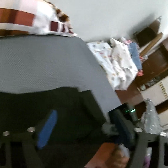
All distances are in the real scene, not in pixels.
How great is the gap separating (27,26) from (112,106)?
1.697ft

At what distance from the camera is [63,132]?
0.721 ft

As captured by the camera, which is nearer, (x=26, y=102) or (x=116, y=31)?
(x=26, y=102)

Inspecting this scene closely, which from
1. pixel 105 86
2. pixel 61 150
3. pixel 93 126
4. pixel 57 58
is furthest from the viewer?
pixel 105 86

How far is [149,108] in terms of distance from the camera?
147.0 cm

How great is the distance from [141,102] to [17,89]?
2335mm

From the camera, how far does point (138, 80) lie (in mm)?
3472

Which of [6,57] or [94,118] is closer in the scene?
[6,57]

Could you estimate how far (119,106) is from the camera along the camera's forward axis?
0.246m

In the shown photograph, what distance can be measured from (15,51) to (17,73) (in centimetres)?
8.8

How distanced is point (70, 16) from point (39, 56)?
0.397 meters

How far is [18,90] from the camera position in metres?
0.195

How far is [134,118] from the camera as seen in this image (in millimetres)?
218

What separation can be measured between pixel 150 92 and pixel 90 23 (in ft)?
12.390

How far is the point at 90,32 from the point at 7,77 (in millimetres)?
754

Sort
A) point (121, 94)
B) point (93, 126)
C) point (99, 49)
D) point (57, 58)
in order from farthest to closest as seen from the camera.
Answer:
point (121, 94) > point (99, 49) > point (57, 58) > point (93, 126)

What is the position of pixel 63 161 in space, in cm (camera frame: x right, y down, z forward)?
(-5.0, 19.3, 17.2)

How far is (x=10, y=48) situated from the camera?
0.221 m

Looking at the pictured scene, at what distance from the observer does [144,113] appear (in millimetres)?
1381

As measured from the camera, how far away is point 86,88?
0.385 meters

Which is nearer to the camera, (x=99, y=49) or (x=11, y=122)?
(x=11, y=122)

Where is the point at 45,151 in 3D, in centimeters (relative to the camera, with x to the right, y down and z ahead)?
(-8.9, 15.4, 16.1)

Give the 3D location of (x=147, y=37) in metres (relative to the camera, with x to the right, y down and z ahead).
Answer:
(1.085, -0.789, 1.181)
